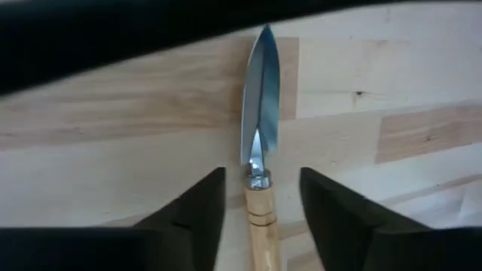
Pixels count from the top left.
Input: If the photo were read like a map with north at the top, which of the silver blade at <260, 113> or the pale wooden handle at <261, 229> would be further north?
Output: the silver blade
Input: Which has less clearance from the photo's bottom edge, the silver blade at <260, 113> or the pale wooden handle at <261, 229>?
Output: the pale wooden handle
